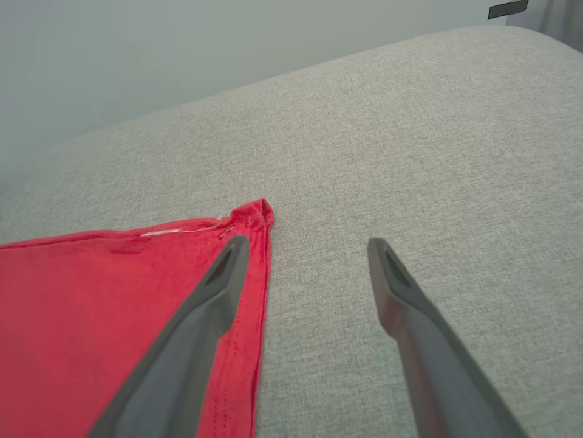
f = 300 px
Now find how far point (364, 18) is from point (0, 34). (in centimeters) Format: JSON -> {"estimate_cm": 60.7}
Tell me which of point (143, 20) and point (318, 305) is more distant from the lens. Format: JSON -> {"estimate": "point (143, 20)"}
quick q: point (34, 343) under 9 cm from the cam? Format: JSON -> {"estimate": false}
